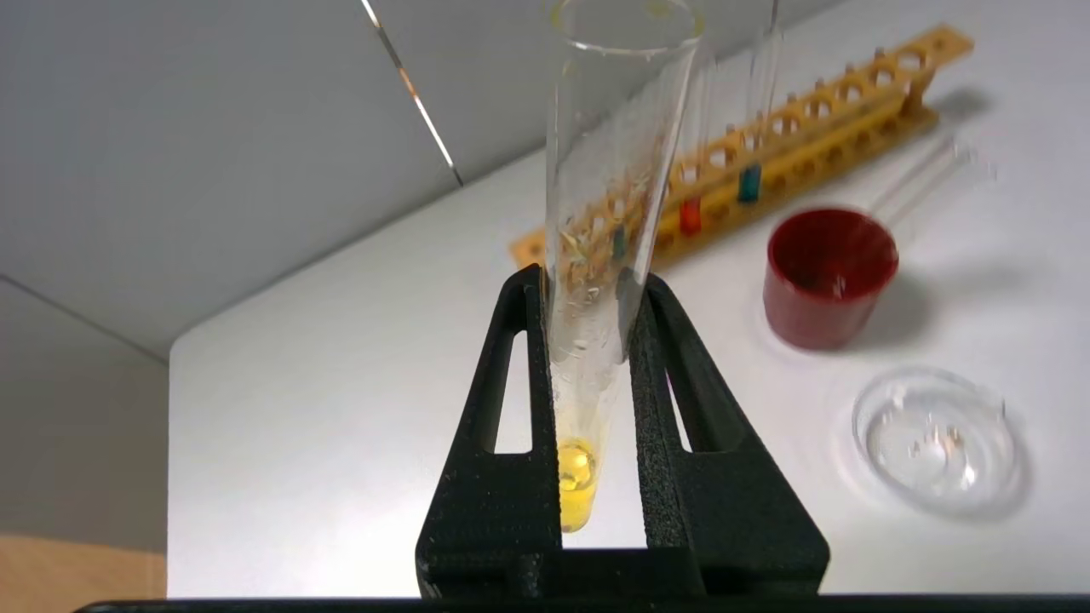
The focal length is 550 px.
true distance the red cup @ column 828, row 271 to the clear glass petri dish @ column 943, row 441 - 0.14 m
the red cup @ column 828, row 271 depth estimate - 0.43 m
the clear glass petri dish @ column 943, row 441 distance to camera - 0.38 m
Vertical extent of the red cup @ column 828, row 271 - 0.08 m
